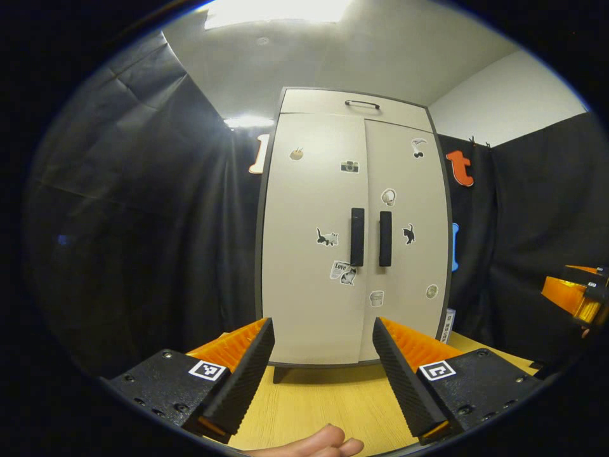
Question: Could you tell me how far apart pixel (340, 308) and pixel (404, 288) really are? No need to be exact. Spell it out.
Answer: seventeen centimetres

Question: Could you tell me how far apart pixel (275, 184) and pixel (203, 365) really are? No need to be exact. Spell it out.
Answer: forty-one centimetres

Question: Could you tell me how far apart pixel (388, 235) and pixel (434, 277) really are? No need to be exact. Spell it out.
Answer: nineteen centimetres

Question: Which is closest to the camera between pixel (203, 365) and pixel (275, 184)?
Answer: pixel (203, 365)

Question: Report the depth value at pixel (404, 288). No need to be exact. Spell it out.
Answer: forty-three centimetres

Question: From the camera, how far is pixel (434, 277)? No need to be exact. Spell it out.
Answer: forty-three centimetres

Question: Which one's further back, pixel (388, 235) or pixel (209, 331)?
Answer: pixel (209, 331)

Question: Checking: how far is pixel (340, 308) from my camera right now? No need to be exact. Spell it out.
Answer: forty-one centimetres

